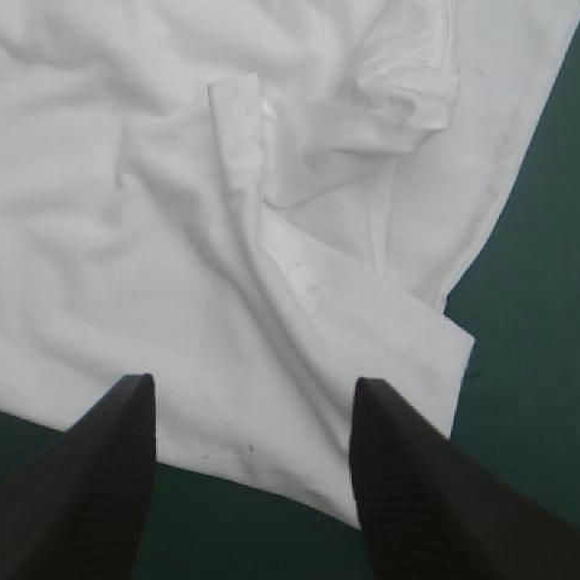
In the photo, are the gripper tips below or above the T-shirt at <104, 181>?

In the photo, the gripper tips are below the T-shirt at <104, 181>.

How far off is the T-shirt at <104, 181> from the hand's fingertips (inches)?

Right now, the T-shirt at <104, 181> is 8.7 inches from the gripper tips.

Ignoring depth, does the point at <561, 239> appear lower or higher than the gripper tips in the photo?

The point at <561, 239> is higher in the photo.

